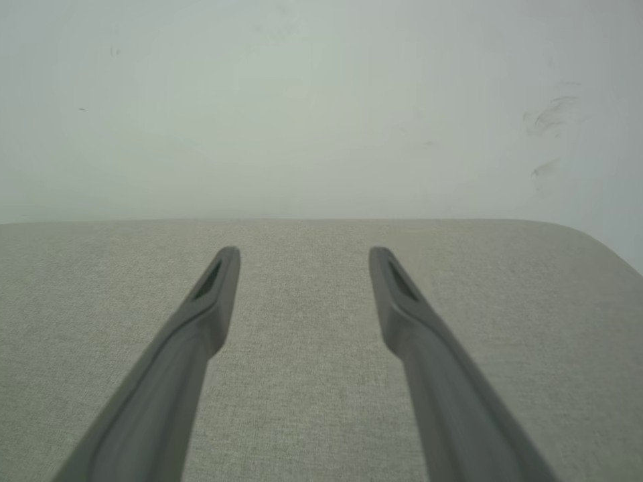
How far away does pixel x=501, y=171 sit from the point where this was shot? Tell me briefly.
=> From where the picture was taken, pixel x=501, y=171 is about 24 inches away.
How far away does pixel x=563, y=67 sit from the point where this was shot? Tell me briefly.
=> From where the picture was taken, pixel x=563, y=67 is about 20 inches away.
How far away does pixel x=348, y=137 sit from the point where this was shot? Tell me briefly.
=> From where the picture was taken, pixel x=348, y=137 is about 23 inches away.
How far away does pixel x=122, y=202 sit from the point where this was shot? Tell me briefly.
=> From where the picture was taken, pixel x=122, y=202 is about 27 inches away.
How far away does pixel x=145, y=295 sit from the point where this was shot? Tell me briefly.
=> From where the picture was taken, pixel x=145, y=295 is about 14 inches away.
